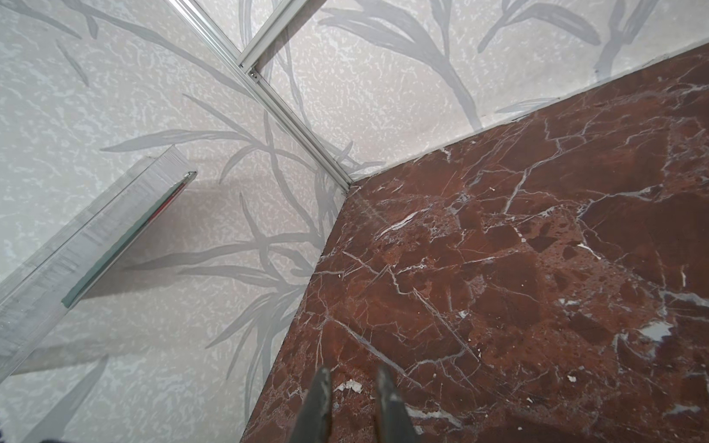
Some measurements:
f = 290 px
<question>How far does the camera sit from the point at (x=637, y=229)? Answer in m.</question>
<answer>Its depth is about 0.310 m.</answer>
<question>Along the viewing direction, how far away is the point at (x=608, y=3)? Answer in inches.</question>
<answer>16.3 in, roughly.</answer>
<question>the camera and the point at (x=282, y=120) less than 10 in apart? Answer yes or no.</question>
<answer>no</answer>
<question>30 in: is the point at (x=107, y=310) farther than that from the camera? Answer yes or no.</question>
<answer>no</answer>
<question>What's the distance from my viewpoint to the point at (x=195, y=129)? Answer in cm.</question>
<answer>60.1 cm.</answer>
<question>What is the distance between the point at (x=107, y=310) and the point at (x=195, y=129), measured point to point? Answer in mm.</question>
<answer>approx 351 mm</answer>
